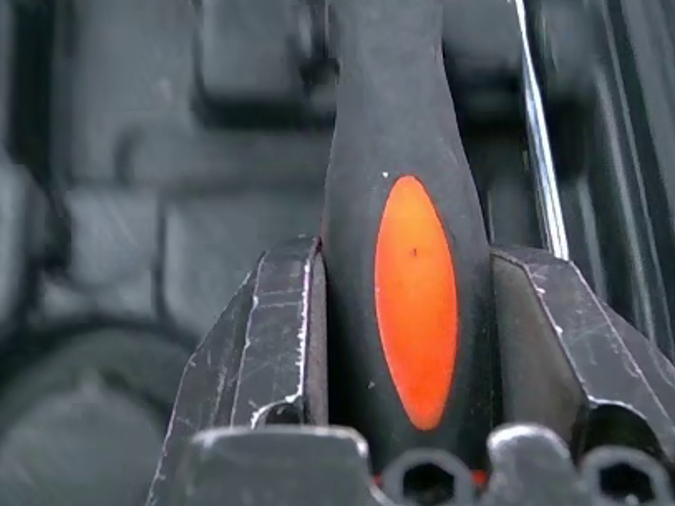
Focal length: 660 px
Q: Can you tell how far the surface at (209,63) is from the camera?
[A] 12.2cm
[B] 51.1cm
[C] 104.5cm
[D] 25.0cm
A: A
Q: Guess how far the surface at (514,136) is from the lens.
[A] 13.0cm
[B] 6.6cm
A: A
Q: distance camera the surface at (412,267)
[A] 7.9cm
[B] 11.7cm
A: A
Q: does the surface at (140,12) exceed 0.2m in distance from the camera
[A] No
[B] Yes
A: A
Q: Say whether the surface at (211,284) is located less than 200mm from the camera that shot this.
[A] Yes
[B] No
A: A
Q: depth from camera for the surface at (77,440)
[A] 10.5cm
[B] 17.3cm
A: A
